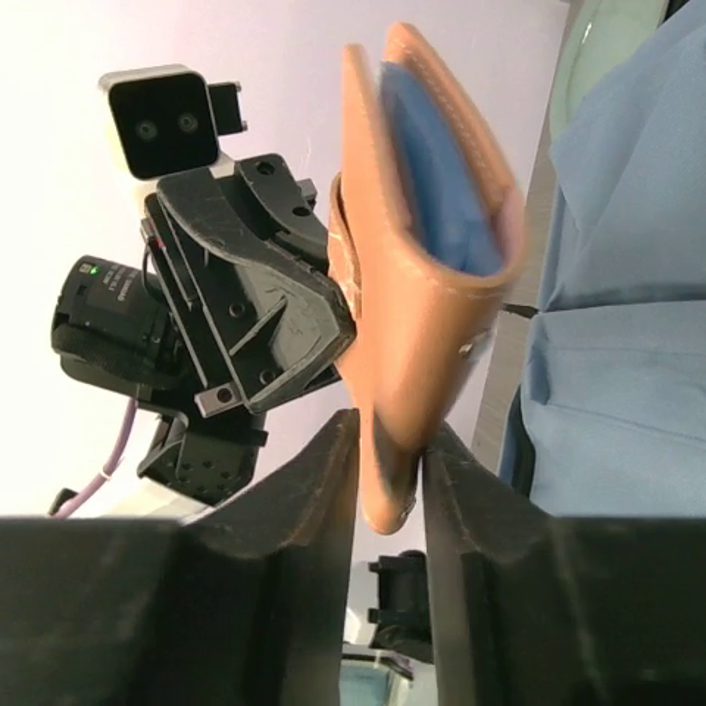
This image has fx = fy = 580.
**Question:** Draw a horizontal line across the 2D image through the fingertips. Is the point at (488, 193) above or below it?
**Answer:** above

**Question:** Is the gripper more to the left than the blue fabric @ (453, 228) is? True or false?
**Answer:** true

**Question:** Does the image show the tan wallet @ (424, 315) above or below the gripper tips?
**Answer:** above

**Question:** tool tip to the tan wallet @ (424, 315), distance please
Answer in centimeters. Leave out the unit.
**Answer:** 6.6

